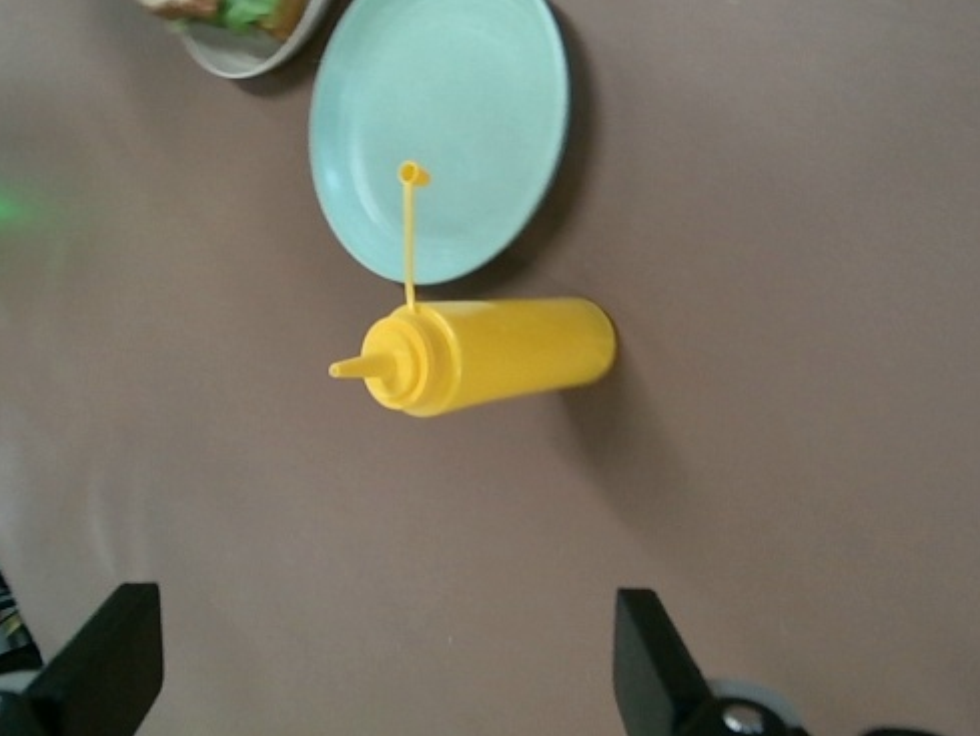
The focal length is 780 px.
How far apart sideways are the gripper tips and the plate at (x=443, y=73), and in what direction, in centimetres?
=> For the plate at (x=443, y=73): 1.3 centimetres right.
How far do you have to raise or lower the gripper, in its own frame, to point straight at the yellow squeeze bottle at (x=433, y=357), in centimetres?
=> Shift 3.1 centimetres up.
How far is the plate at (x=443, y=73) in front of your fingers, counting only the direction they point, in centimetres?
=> 33.5 centimetres more.
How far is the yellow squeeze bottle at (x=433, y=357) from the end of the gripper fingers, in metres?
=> I'd put it at 0.140 metres.
